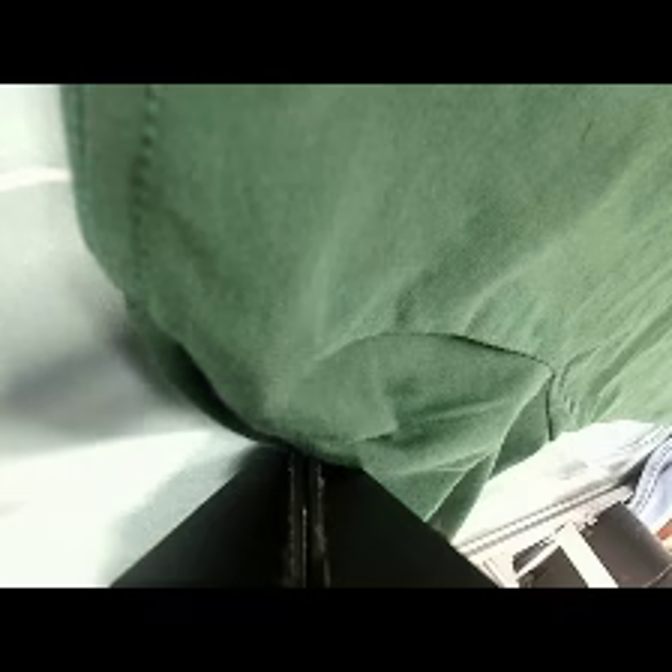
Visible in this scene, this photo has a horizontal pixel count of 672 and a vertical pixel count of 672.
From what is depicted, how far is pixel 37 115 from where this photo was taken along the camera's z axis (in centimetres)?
8.3

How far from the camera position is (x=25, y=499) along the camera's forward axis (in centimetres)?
13.6

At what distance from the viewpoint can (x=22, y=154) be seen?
0.09m

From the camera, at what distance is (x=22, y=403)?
0.382 ft
